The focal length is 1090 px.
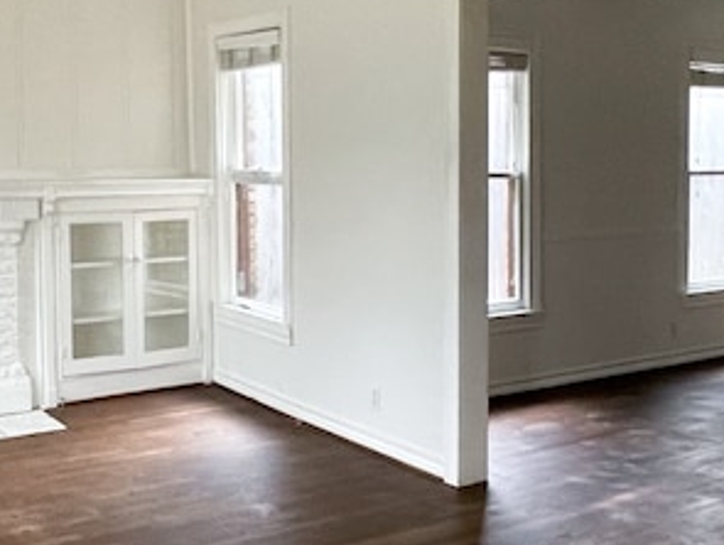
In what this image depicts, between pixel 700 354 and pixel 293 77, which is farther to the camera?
pixel 700 354

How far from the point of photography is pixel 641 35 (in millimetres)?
7080

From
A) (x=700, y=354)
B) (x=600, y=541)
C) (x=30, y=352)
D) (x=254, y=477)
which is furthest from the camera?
(x=700, y=354)

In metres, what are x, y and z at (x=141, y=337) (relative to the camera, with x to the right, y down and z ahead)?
(-1.34, 0.39, 6.64)

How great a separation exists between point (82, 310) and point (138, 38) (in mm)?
1705

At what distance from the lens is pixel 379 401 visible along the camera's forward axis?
5337 mm

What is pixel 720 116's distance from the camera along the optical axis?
7.75 meters

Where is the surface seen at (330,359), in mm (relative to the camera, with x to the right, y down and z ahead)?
(-166, 451, 5697)

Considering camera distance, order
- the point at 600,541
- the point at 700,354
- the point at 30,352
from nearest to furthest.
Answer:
1. the point at 600,541
2. the point at 30,352
3. the point at 700,354

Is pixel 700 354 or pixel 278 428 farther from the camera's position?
pixel 700 354

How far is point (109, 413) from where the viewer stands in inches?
244

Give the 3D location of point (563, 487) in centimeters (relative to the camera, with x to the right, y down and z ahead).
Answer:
(89, 95, 484)

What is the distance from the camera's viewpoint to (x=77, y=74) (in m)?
6.51

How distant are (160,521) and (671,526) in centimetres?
204

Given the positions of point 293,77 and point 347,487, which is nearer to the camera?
point 347,487

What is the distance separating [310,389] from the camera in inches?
232

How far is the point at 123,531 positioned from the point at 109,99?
10.4ft

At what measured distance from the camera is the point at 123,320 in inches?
259

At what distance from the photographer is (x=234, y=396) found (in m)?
6.57

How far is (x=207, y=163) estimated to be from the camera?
6801mm

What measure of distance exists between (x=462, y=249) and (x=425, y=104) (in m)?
0.67

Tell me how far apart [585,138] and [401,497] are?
310 cm

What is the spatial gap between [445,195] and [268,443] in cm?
166
